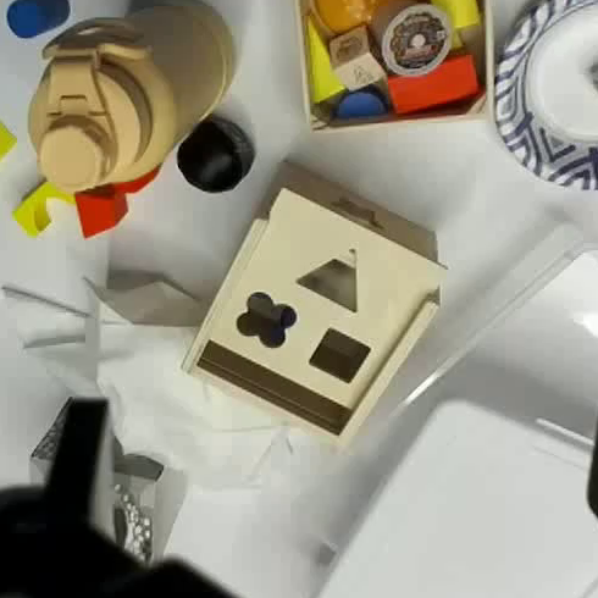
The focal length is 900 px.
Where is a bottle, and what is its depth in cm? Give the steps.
Pixel: (138, 73)
Edge pixels: (112, 18), (152, 169)
Size in the image = sqrt((152 - 112)**2 + (169 - 18)**2) = 156 px
Actual size ~ 9.3 cm
Depth = focal length * actual size / size in the image = 900 * 9.3 / 156 = 53.7 cm
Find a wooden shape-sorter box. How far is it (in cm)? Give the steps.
Pixel: (327, 299)
Edge pixels: (233, 264), (409, 351)
Size in the image = sqrt((409 - 233)**2 + (351 - 264)**2) = 196 px
Actual size ~ 14.0 cm
Depth = focal length * actual size / size in the image = 900 * 14.0 / 196 = 64.3 cm
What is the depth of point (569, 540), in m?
0.69
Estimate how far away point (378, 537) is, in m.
0.73
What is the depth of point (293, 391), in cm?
68.0
